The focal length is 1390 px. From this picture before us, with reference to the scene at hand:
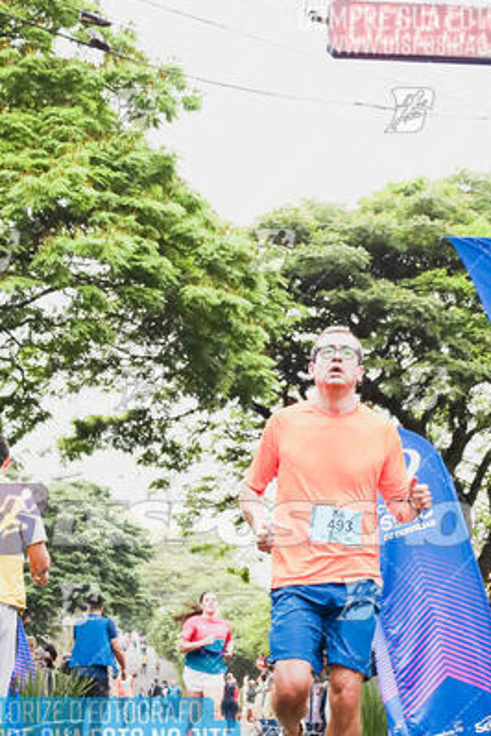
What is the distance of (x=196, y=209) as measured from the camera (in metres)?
18.5

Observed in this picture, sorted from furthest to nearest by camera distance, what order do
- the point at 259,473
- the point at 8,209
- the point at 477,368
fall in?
the point at 477,368 → the point at 8,209 → the point at 259,473

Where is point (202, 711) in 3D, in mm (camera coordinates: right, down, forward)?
(-356, 2815, 11343)

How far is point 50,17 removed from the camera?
18008 millimetres

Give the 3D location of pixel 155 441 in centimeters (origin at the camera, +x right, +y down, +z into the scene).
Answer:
(-141, 117, 2201)

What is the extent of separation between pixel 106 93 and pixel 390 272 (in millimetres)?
8926

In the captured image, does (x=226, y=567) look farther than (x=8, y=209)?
Yes

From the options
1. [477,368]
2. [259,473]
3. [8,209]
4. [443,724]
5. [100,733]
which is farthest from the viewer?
[477,368]

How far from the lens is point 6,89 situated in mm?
17474

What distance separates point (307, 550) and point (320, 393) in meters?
0.58

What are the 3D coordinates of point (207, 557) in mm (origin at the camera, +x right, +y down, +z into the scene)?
(-755, 3791, 27699)

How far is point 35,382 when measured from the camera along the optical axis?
59.7ft

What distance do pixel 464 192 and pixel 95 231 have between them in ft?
40.8

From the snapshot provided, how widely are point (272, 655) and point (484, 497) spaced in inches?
1081

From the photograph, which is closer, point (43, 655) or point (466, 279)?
point (43, 655)

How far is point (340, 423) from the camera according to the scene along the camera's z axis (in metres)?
4.71

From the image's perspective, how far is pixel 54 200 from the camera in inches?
653

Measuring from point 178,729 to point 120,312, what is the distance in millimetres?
5719

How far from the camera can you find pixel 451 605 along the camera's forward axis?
8.80 metres

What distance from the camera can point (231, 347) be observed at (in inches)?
717

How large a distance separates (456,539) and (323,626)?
4521 mm

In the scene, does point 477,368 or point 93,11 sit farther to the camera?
point 477,368
